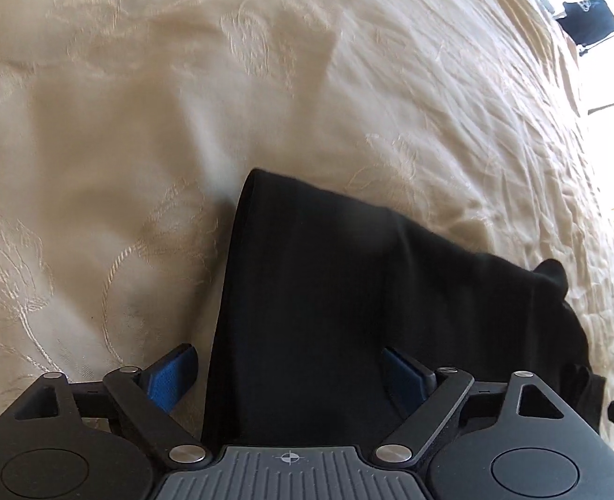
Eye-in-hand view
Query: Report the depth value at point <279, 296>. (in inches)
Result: I'd estimate 6 inches.
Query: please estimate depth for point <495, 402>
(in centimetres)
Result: The depth is 8 centimetres.
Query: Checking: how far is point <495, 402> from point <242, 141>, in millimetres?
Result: Roughly 156 millimetres.
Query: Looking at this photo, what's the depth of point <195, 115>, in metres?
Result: The depth is 0.16 metres.
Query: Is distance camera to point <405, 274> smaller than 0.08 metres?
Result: No.
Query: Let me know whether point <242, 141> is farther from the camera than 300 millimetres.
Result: No.
